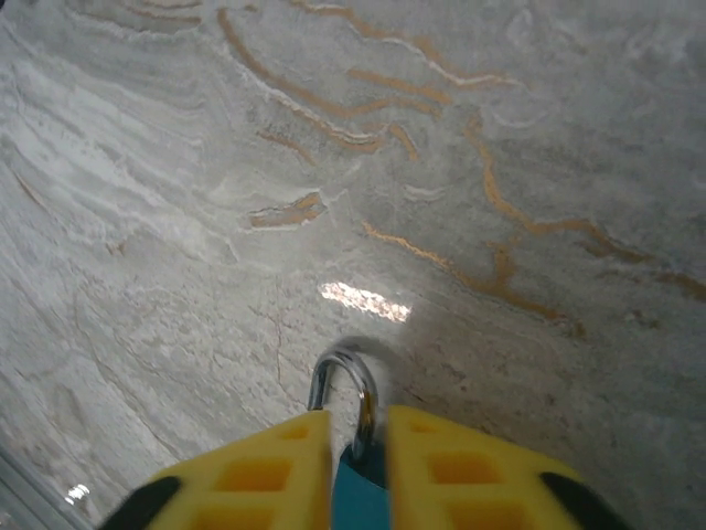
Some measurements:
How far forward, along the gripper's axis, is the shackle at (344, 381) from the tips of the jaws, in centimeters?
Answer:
1.5 centimeters
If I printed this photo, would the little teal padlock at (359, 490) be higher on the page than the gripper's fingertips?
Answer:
no
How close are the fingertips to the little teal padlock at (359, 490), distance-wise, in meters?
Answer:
0.018 meters
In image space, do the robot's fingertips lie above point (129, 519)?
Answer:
yes
